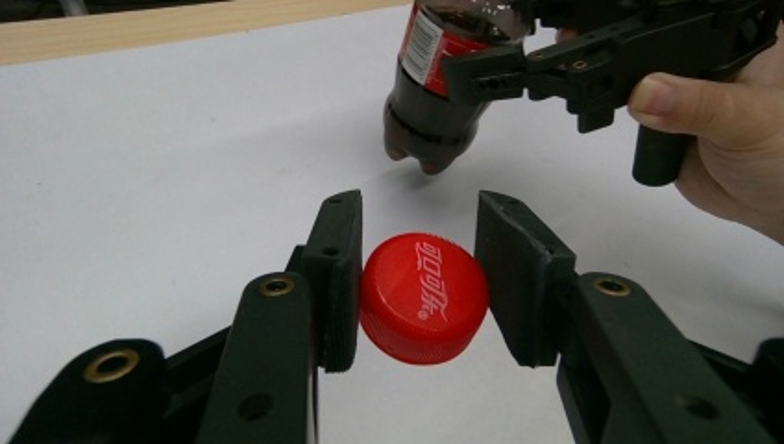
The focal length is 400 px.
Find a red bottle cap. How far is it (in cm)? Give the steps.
Location: (424, 298)
Opposite edges: (420, 365), (428, 234)
Apparent size = √((428 − 420)² + (365 − 234)²) = 131 px
Actual size ≈ 3.0 cm
Depth = focal length × actual size ÷ apparent size = 400 × 3.0 ÷ 131 = 9.2 cm
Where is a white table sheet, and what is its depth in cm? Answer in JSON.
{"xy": [139, 185], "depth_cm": 25.2}
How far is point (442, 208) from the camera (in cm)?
29.8
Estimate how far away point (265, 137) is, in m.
0.30
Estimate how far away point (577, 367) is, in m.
0.07
